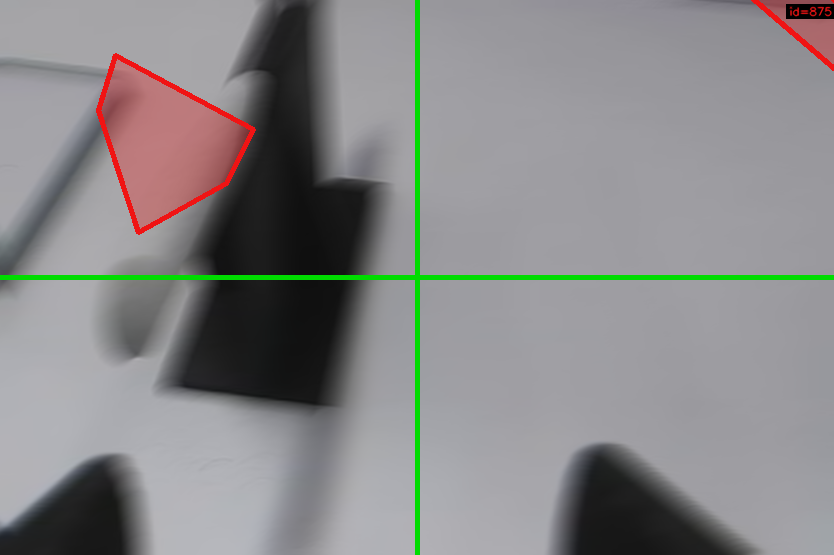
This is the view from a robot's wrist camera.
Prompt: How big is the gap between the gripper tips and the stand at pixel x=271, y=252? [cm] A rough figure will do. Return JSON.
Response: {"value_cm": 27}

